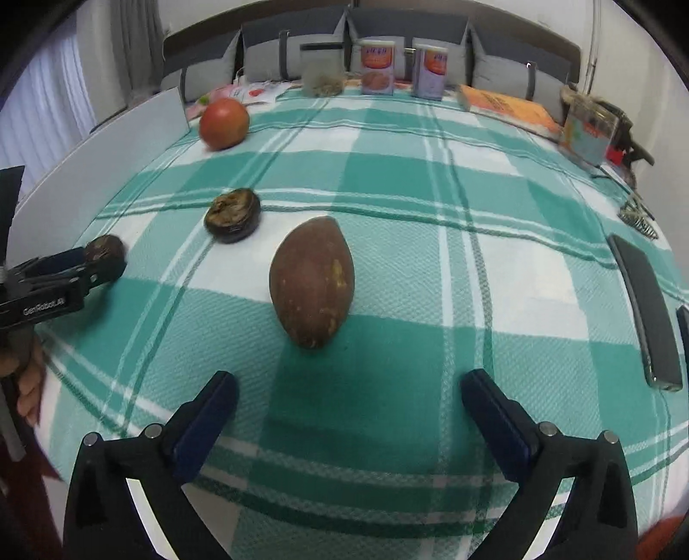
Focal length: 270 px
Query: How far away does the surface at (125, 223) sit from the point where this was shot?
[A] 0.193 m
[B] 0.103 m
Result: [A] 0.193 m
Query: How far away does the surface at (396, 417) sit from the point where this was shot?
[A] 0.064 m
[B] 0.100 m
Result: [B] 0.100 m
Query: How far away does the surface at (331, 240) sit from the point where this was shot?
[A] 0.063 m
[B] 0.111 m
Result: [B] 0.111 m
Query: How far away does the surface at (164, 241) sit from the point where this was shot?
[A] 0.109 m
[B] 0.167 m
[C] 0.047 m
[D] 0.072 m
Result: [B] 0.167 m
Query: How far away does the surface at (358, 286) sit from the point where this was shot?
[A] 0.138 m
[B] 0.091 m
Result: [A] 0.138 m
